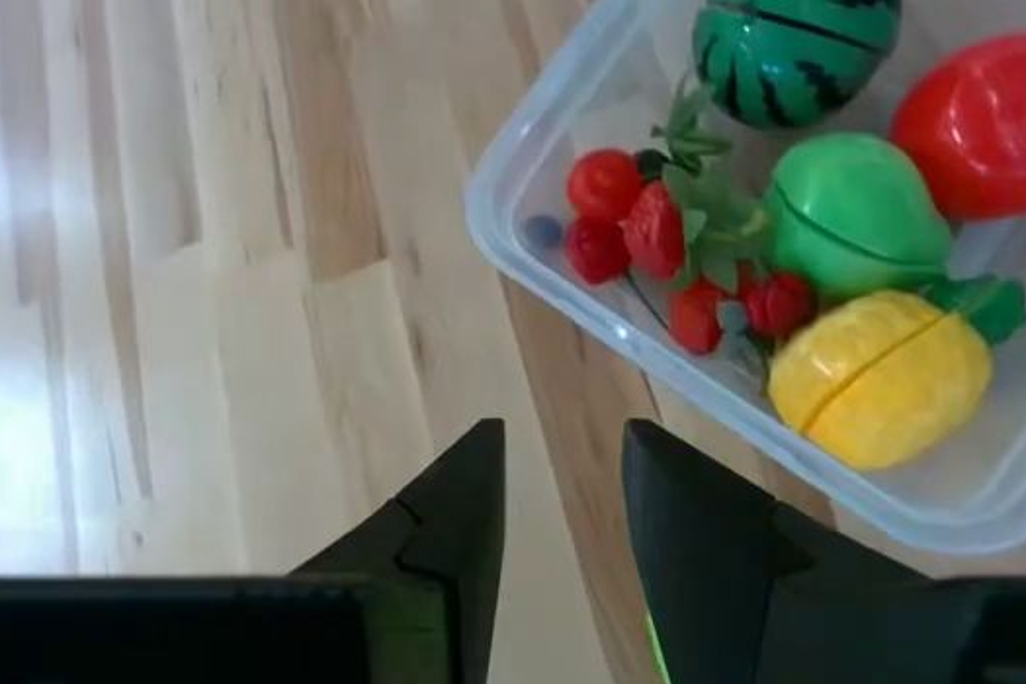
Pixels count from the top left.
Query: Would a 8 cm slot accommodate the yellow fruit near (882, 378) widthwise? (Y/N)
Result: Y.
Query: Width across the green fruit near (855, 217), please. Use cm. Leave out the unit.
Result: 4.5
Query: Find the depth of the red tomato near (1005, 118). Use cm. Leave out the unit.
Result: 17.5
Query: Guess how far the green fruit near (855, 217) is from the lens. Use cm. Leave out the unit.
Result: 18.4
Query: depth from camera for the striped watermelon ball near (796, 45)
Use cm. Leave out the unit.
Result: 18.7
